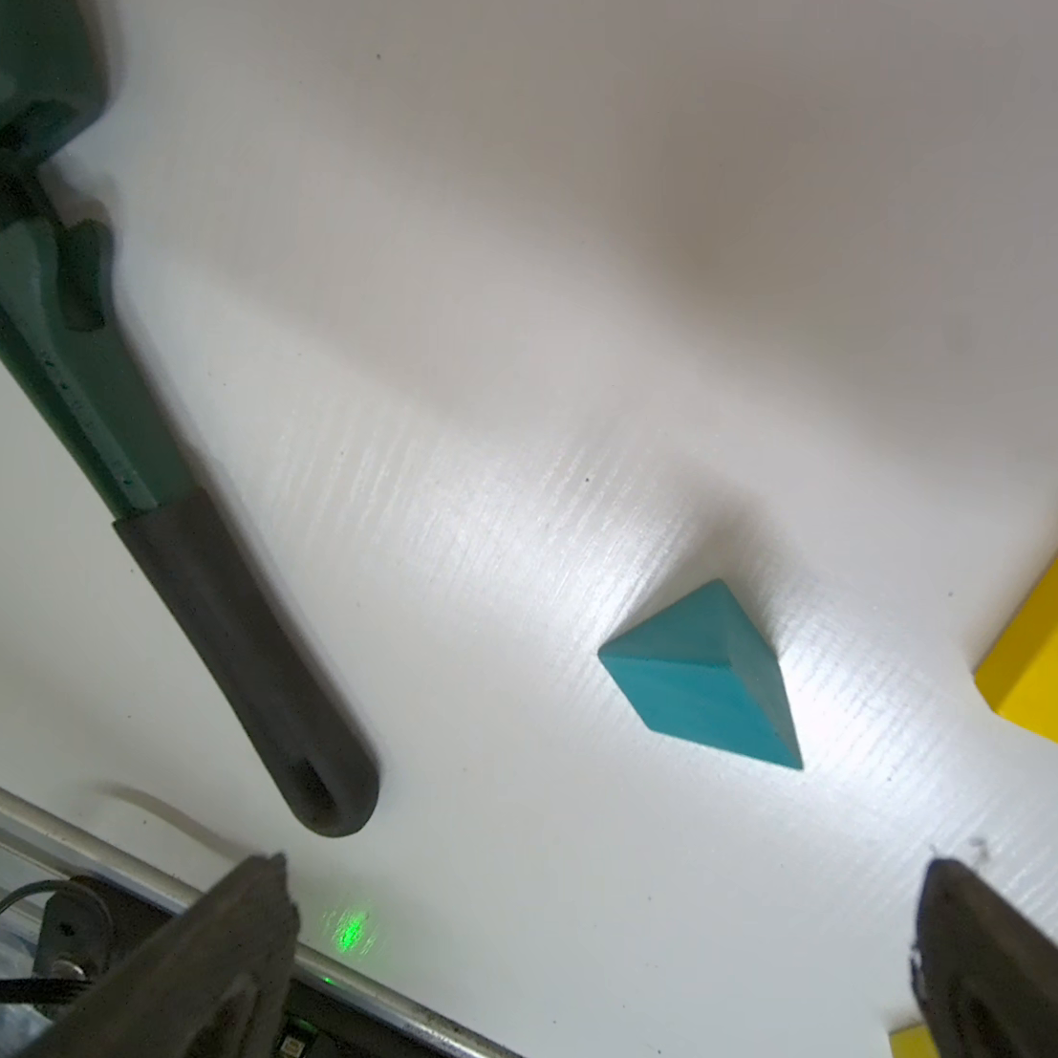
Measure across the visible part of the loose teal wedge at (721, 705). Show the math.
Real size ≈ 4.1 cm
Opposite edges: (656, 614), (761, 761)
Apparent size = √((761 - 656)² + (761 - 614)²) = 181 px
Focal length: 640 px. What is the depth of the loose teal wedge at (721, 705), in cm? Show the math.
Depth = focal length · real size / apparent size = 640 · 4.1 / 181 = 14.5 cm
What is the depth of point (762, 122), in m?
0.13
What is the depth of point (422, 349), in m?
0.15
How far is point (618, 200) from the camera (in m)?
0.14
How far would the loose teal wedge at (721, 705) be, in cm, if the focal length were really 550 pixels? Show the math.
Depth = focal length · real size / apparent size = 550 · 4.1 / 181 = 12.5 cm
